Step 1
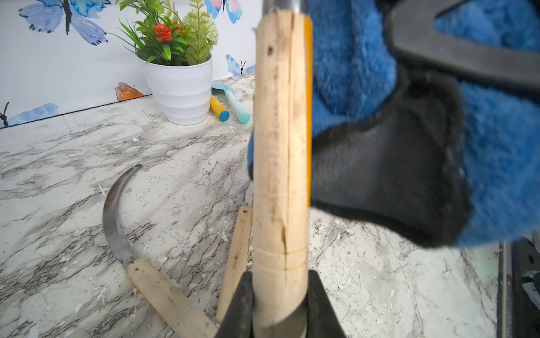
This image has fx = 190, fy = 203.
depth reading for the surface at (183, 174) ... 12 inches
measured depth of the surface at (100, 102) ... 17 inches
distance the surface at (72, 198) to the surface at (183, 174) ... 6 inches
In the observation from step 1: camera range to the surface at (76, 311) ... 7 inches
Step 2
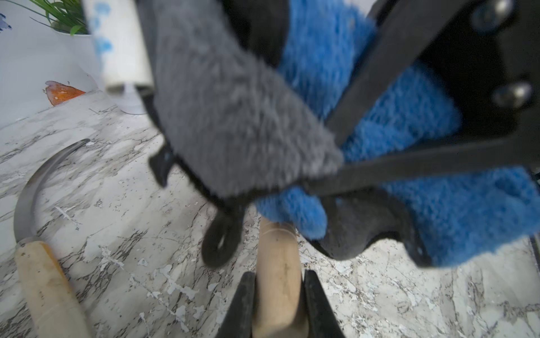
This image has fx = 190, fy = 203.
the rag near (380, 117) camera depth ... 2 inches
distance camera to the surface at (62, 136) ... 11 inches
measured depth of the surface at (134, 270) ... 7 inches
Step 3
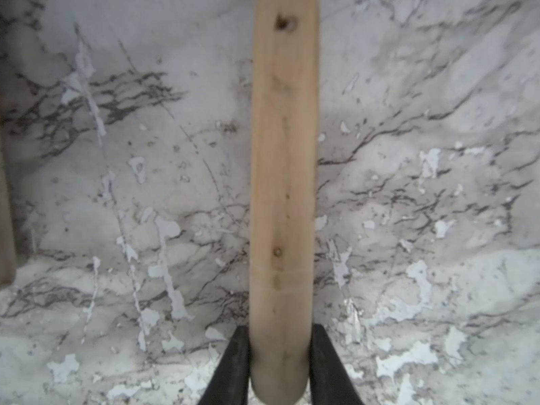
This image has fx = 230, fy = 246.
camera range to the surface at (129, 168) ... 4 inches
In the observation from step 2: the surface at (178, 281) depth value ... 7 inches
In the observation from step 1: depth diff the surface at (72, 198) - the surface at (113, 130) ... -4 inches
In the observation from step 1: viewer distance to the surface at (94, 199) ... 10 inches
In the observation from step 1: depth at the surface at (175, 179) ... 12 inches
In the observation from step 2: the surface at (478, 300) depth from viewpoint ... 7 inches
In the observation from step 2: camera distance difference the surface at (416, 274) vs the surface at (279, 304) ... 5 inches
